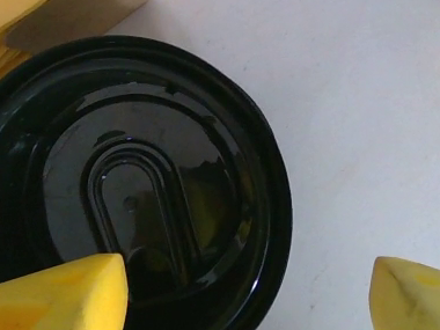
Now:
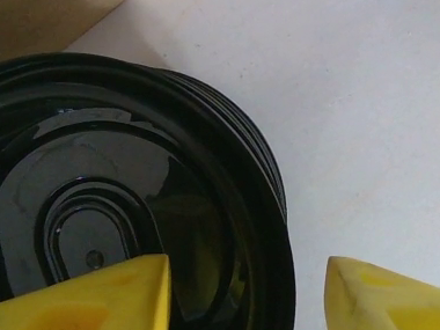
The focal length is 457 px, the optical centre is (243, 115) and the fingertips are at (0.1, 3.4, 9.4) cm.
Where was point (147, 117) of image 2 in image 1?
[186, 88]
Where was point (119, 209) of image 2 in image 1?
[153, 164]
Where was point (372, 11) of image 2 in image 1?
[356, 15]
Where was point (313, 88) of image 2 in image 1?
[305, 79]
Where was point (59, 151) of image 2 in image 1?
[105, 117]
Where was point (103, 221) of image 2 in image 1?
[139, 174]
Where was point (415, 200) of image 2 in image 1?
[391, 175]
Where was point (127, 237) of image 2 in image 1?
[158, 188]
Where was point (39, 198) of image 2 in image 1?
[87, 154]
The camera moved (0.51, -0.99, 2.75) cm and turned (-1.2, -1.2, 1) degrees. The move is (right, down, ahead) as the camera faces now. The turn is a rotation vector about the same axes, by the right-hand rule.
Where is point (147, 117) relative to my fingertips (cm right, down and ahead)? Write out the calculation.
Same point in image 1: (186, 88)
Lens distortion: small
With the camera's turn undone = (186, 88) rotated by (1.2, 1.2, -1) degrees = (195, 79)
Shift in x = 195 − 147 = 48 px
Pixels from centre = 195 − 243 = -48 px
Depth = (focal length × move right − pixels from centre × move ahead) / shift = (457 × 0.51 − (-48) × 2.75) / 48 = (233.07 − (-132)) / 48 = 365.07 / 48 = 7.6 cm
Right of the camera = (x − centre x) × depth / focal length = (147 − 243) × 7.6 / 457 = -1.6 cm
Down from the camera = (y − centre y) × depth / focal length = (117 − 115) × 7.6 / 457 = 0.0 cm
Offset = (right, down, depth) − fingertips = (-1.6, 0.0, 7.6) − (0.1, 3.4, 9.4) = (-1.7, -3.4, -1.8) cm
Would the fingertips close on that exact spot? no
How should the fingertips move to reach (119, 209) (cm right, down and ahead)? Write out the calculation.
Same point in image 1: (153, 164)
Lens distortion: small
With the camera's turn undone = (153, 164) rotated by (1.2, 1.2, -1) degrees = (164, 156)
Shift in y = 156 − 209 = -53 px
Pixels from centre = 156 − 115 = 41 px
Depth = (focal length × move down − pixels from centre × move ahead) / shift = (457 × (-0.99) − 41 × 2.75) / (-53) = (-452.43 − 112.75) / (-53) = -565.18 / (-53) = 10.7 cm
Right of the camera = (x − centre x) × depth / focal length = (119 − 243) × 10.7 / 457 = -2.9 cm
Down from the camera = (y − centre y) × depth / focal length = (209 − 115) × 10.7 / 457 = 2.2 cm
Offset = (right, down, depth) − fingertips = (-2.9, 2.2, 10.7) − (0.1, 3.4, 9.4) = (-3.0, -1.2, 1.3) cm
Would the fingertips close on that exact spot? no
